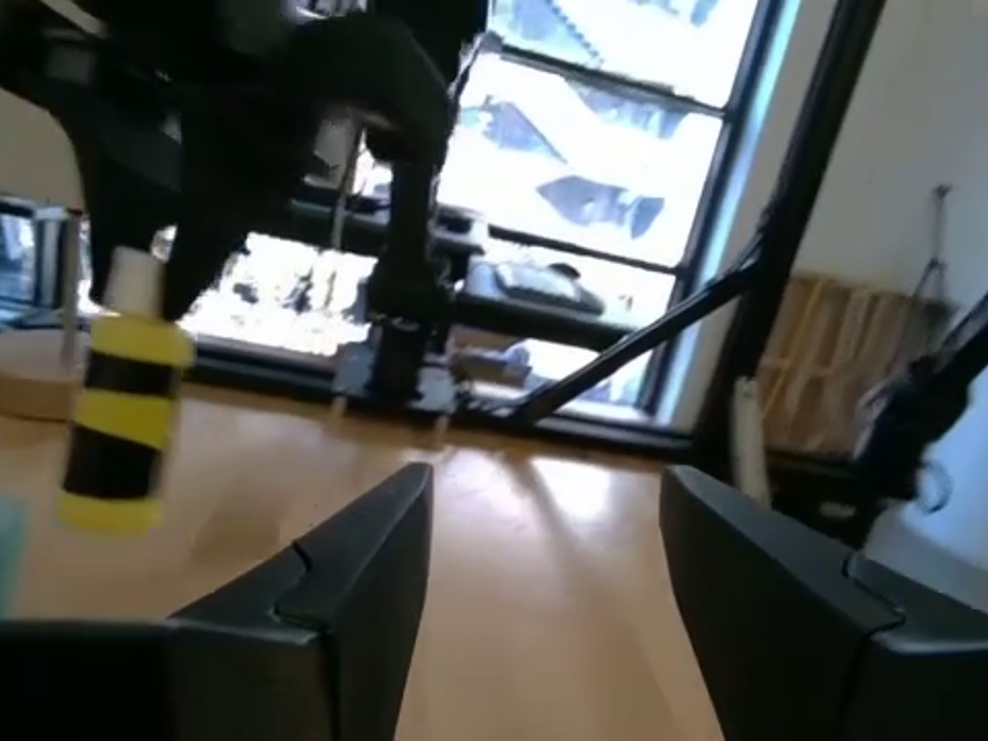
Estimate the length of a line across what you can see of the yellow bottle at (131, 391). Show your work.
Actual span ≈ 9.4 cm
Edges: (104, 531), (158, 262)
Apparent span = √((158 - 104)² + (531 - 262)²) = 274 px
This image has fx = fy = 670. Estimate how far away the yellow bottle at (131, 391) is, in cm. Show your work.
Depth = focal length · actual span / apparent span = 670 · 9.4 / 274 = 23.0 cm
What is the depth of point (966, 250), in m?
3.16
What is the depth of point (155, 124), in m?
0.25
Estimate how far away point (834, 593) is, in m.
0.07
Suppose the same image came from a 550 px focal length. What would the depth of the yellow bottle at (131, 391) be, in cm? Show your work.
Depth = focal length · actual span / apparent span = 550 · 9.4 / 274 = 18.9 cm
